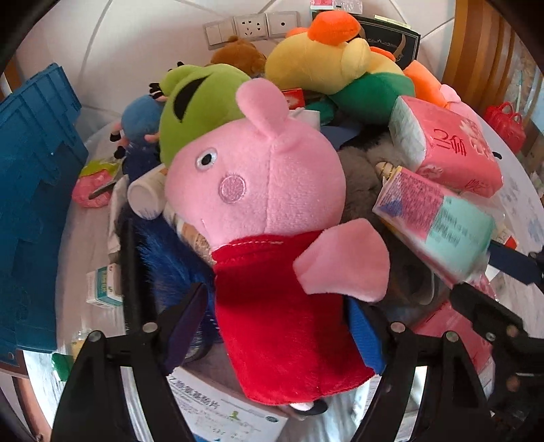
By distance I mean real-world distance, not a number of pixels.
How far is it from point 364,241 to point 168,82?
244mm

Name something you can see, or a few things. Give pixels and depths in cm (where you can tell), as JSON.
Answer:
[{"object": "lifted pack", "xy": [438, 224]}, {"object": "green plush", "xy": [200, 105], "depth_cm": 12.1}, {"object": "pink pig plush", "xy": [258, 190], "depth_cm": 9.2}, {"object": "blue crate", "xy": [31, 190]}]

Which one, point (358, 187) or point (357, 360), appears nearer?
point (357, 360)

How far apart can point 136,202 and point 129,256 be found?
0.055 meters

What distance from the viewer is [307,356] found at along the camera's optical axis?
0.081 meters

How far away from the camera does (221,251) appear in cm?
10.1

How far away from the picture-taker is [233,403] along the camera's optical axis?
0.124 meters

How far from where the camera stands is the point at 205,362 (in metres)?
0.150

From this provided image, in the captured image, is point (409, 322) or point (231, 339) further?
point (409, 322)

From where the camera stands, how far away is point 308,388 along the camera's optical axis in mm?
77

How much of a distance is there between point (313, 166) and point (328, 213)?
23 mm

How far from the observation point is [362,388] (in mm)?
109

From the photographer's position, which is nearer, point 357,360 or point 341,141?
point 357,360

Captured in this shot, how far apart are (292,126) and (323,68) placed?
11.2cm

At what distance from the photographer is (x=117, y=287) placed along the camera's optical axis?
167 millimetres

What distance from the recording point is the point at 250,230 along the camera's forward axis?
96 millimetres

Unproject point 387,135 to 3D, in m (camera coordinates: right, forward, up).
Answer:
(0.121, 0.178, 0.097)

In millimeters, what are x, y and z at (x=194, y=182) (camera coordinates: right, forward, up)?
(-39, 98, 23)
